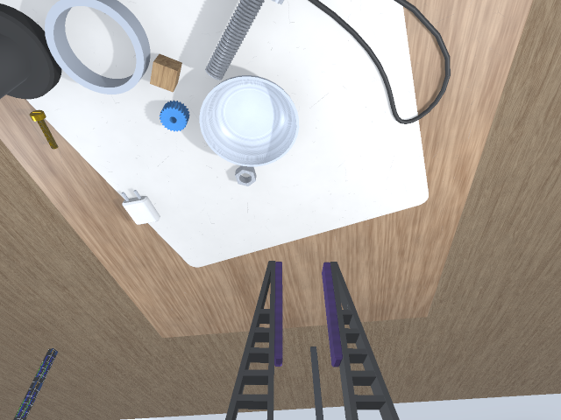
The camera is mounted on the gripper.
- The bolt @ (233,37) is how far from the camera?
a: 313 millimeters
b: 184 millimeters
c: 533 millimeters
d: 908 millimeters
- a
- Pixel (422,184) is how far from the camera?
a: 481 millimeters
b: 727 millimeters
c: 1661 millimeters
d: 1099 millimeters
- a
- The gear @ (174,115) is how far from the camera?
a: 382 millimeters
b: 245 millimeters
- a
